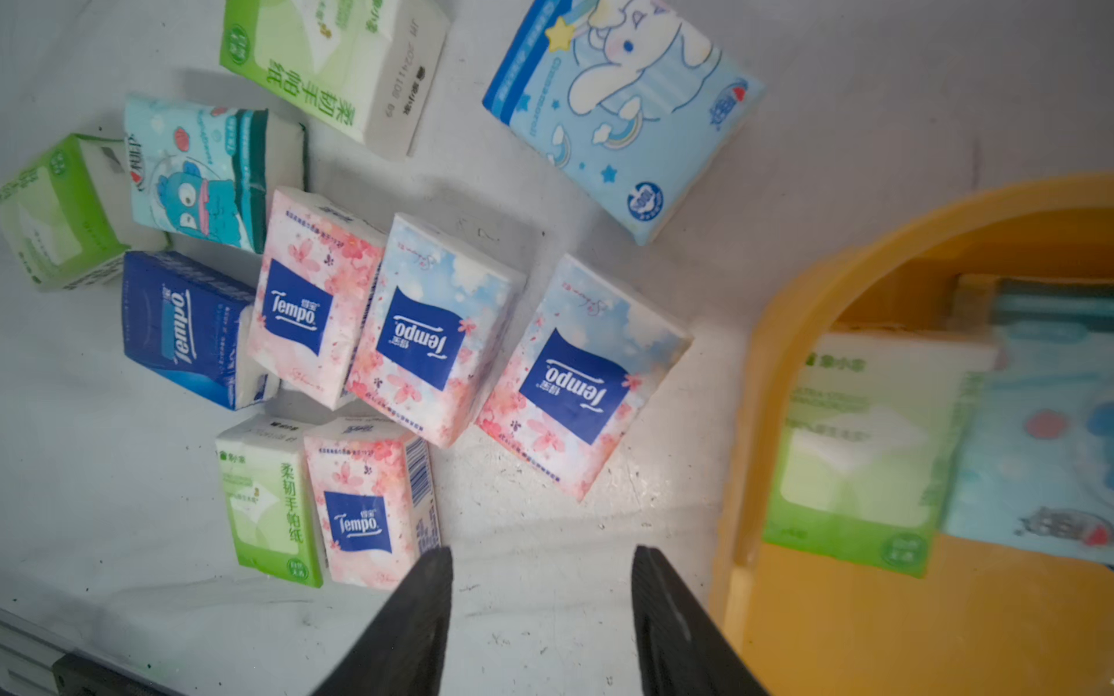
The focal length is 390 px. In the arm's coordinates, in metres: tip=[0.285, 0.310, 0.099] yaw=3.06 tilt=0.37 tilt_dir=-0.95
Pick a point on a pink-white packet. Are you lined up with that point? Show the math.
Pink-white packet: pixel (579, 380)
Going straight down, the gripper lands at: (580, 467)
Offset right in the image ≈ -0.001 m
Offset up in the image ≈ 0.032 m
Image right, in the arm's axes = (cos(yaw), sin(yaw)) = (cos(3.06), sin(3.06)) = (-0.997, 0.082)
Image up, in the arm's axes = (-sin(yaw), cos(yaw)) = (-0.082, -0.997)
Move = offset right × image right + offset up × image up = -0.001 × (-0.997, 0.082) + 0.032 × (-0.082, -0.997) = (-0.002, -0.032) m
Goal = tip + move = (0.285, 0.310) + (-0.002, -0.032) = (0.283, 0.278) m
Length of the move = √((-0.002)² + (-0.032)²) = 0.032 m
Lined up (within 0.02 m)? 0.032 ≥ 0.02, so no
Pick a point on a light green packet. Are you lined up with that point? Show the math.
Light green packet: pixel (863, 445)
Going straight down, the gripper lands at: (580, 467)
Offset right in the image ≈ 0.086 m
Offset up in the image ≈ 0.021 m
Image right, in the arm's axes = (cos(yaw), sin(yaw)) = (cos(3.06), sin(3.06)) = (-0.997, 0.082)
Image up, in the arm's axes = (-sin(yaw), cos(yaw)) = (-0.082, -0.997)
Move = offset right × image right + offset up × image up = 0.086 × (-0.997, 0.082) + 0.021 × (-0.082, -0.997) = (-0.087, -0.014) m
Goal = tip + move = (0.285, 0.310) + (-0.087, -0.014) = (0.198, 0.296) m
Length of the move = √((-0.087)² + (-0.014)²) = 0.088 m
Lined up (within 0.02 m)? 0.088 ≥ 0.02, so no
